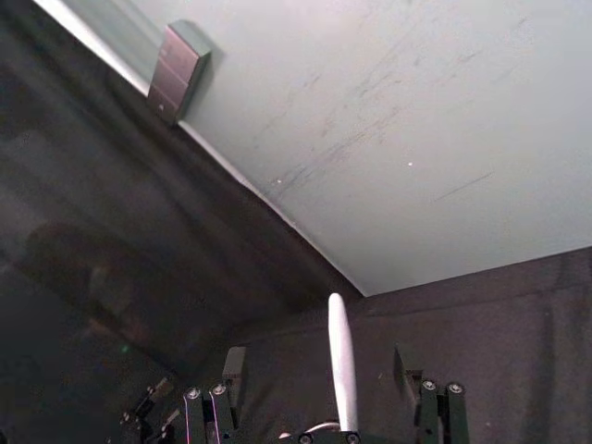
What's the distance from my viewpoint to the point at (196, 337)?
roughly 97.9 centimeters
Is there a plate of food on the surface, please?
No, there isn't.
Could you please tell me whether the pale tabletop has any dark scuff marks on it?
Yes, it does.
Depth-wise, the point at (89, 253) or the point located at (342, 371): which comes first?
the point located at (342, 371)
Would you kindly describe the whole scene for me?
A pale grey-green surface with some dark scuffs fills the upper right, and a dark, block-like object sits at its edge near the upper left. Black, fabric-like material surrounds the surface on the left and along the bottom. At the bottom of the view are black gripper parts, with a slim, pale, rounded object sticking up between them.
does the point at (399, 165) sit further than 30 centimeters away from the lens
yes
